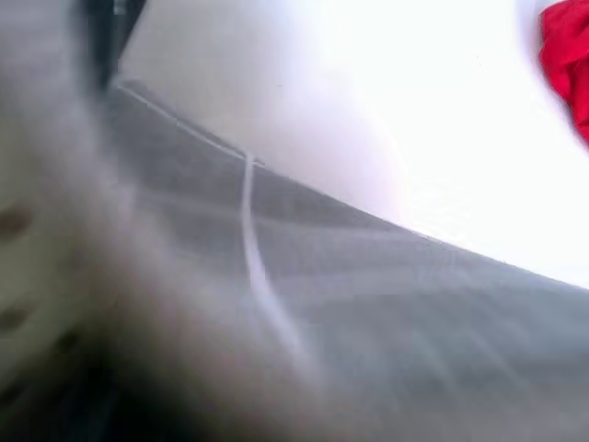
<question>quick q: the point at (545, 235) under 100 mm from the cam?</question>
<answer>no</answer>
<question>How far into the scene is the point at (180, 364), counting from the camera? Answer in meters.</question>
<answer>I'd estimate 0.066 m.</answer>
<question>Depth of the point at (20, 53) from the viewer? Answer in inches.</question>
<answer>The camera is 3.5 in from the point at (20, 53).</answer>
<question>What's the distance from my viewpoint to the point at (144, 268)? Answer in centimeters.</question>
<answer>Looks like 8.2 cm.</answer>
